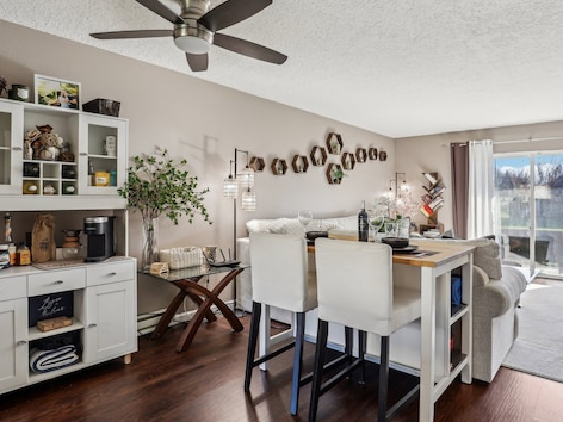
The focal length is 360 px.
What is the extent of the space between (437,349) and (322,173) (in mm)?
3640

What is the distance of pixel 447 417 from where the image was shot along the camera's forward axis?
2.08 meters

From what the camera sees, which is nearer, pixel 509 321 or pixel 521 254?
pixel 509 321

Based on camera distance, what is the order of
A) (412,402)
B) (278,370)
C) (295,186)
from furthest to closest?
(295,186) → (278,370) → (412,402)

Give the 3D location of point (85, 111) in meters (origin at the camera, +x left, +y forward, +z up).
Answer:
(1.52, 2.98, 0.78)

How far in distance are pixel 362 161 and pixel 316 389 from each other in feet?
16.0

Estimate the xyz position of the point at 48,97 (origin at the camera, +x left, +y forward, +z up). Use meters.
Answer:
(1.67, 2.77, 0.83)

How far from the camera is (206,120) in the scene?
4.00m

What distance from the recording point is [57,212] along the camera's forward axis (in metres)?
3.05

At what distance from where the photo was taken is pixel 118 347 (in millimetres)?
2856

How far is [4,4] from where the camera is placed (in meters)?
2.56

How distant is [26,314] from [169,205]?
135 centimetres

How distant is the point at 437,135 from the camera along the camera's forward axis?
6.71 meters

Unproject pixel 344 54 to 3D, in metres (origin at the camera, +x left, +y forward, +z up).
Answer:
(-0.55, 3.09, 1.36)

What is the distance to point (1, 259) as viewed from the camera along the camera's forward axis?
2545mm

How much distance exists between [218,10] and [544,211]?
604cm

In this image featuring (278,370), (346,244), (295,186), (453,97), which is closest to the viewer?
(346,244)

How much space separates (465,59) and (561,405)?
8.96 ft

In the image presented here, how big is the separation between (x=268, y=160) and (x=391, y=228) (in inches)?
101

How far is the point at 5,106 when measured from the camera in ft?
8.27

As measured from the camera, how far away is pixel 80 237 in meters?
3.05

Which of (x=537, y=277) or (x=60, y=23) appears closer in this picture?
(x=60, y=23)

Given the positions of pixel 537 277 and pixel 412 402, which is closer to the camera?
pixel 412 402
